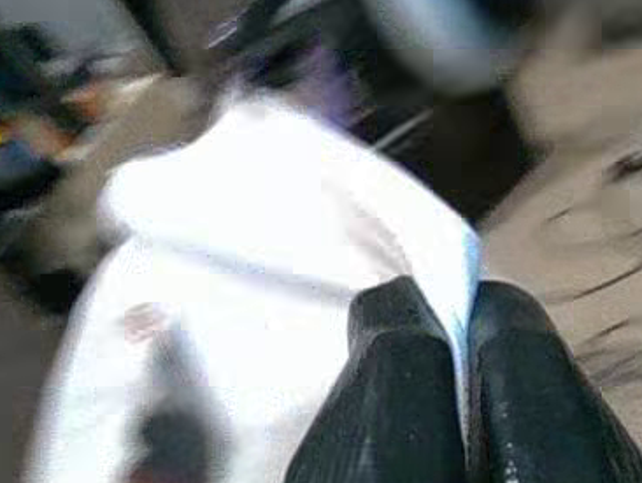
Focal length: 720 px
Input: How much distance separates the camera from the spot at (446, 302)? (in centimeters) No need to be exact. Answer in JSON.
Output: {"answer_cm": 9}
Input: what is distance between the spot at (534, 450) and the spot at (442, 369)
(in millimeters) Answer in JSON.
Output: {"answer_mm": 14}
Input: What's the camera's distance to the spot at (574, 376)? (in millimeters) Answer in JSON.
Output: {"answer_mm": 70}
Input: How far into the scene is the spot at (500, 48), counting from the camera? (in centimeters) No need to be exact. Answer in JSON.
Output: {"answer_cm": 18}
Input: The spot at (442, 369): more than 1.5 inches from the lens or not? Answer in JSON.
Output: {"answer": true}
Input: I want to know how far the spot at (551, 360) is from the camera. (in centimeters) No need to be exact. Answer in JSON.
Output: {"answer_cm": 7}
